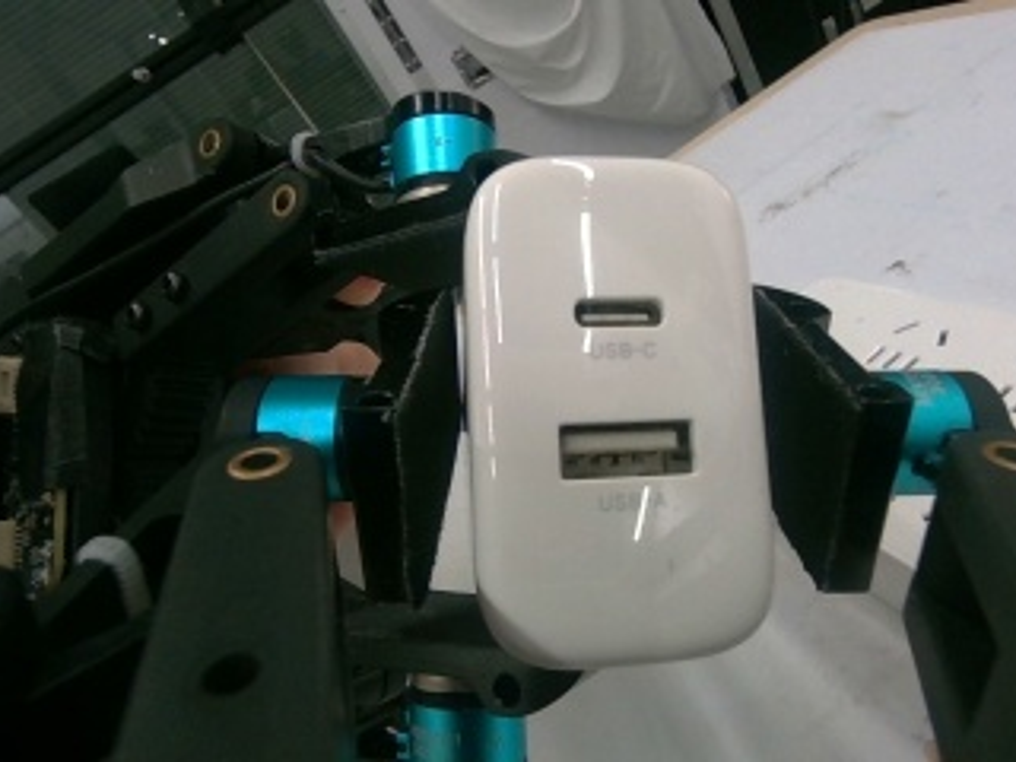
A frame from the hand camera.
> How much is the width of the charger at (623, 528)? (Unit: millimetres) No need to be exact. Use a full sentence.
The real-world width of the charger at (623, 528) is close to 30 millimeters.
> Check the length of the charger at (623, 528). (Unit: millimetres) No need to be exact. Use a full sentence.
Judging from the image, the charger at (623, 528) is about 52 millimeters long.
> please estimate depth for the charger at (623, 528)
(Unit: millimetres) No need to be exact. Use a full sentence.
The scene depth at the charger at (623, 528) is 68 millimeters.
